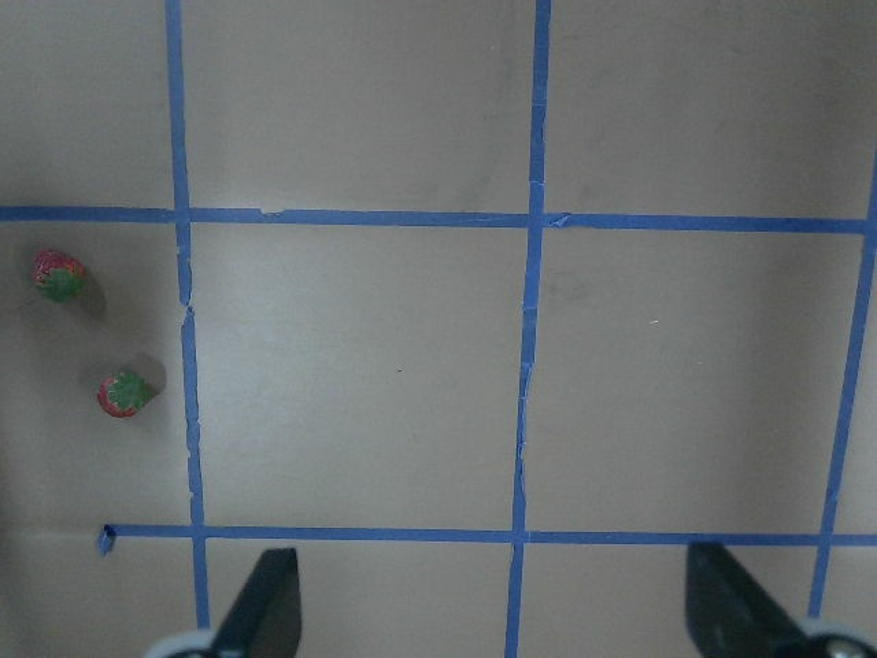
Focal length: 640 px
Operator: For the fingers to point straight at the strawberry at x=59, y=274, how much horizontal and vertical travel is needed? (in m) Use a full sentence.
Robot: The sideways and vertical offset from the gripper's axis to the strawberry at x=59, y=274 is 0.267 m to the left and 0.068 m up.
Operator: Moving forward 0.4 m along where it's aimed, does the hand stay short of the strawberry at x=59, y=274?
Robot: nope
